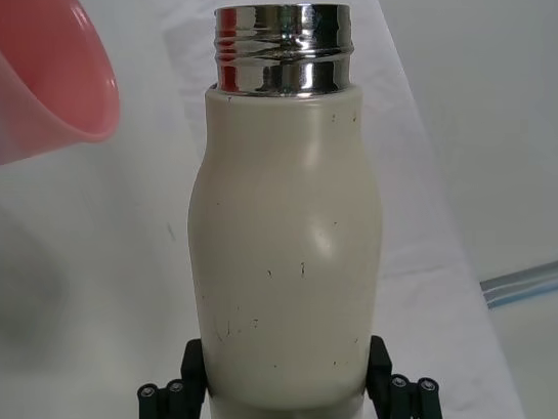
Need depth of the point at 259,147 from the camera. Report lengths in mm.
108

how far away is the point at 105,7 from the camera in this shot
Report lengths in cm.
40.7

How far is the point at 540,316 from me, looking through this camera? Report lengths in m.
0.745

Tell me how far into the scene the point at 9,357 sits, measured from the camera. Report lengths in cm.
16.7

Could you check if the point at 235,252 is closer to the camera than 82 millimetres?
no

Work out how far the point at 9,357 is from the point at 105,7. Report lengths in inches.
14.4

